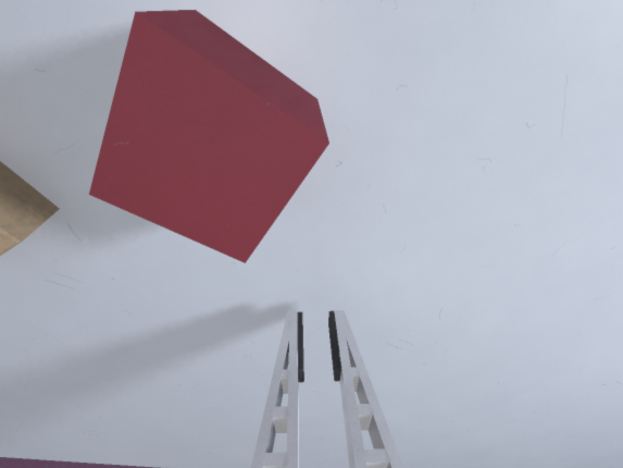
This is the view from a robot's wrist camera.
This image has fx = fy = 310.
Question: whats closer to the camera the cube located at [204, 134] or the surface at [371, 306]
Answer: the cube located at [204, 134]

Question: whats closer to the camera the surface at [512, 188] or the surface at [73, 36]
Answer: the surface at [73, 36]

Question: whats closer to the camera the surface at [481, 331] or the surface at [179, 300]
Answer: the surface at [179, 300]

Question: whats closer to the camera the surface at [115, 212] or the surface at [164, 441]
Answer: the surface at [115, 212]

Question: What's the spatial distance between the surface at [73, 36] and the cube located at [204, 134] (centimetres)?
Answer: 6 cm

